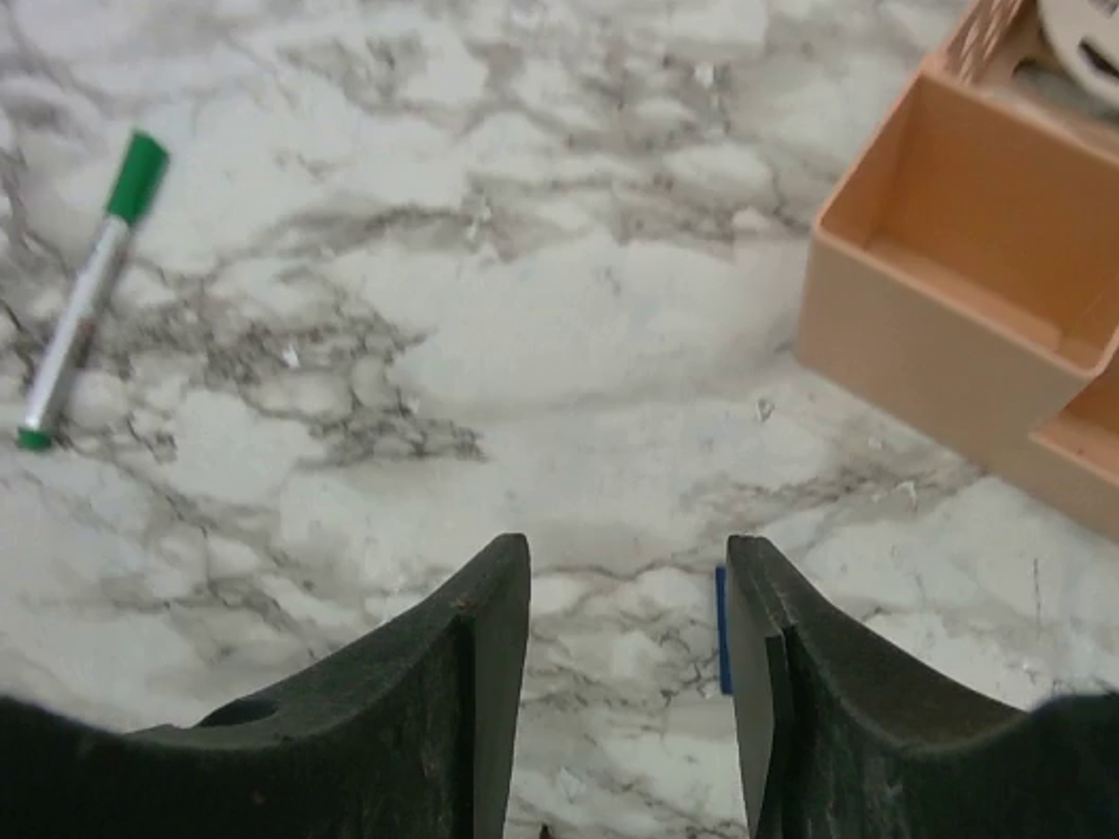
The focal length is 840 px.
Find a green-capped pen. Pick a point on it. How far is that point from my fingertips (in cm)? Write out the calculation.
Where the fingertips would meet: at (628, 550), depth ≈ 14.9 cm
Green-capped pen: at (145, 158), depth ≈ 34.7 cm
Ahead = object depth − fingertip depth = 34.7 − 14.9 = 19.8 cm
Right of the fingertips ≈ -21.2 cm
Down from the fingertips ≈ -14.0 cm
Distance = √(ahead² + right² + down²) = √(19.8² + (-21.2)² + (-14.0)²) = 32.2 cm
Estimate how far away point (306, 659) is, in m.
0.29
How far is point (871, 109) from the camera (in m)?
0.34
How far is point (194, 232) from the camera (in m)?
0.35
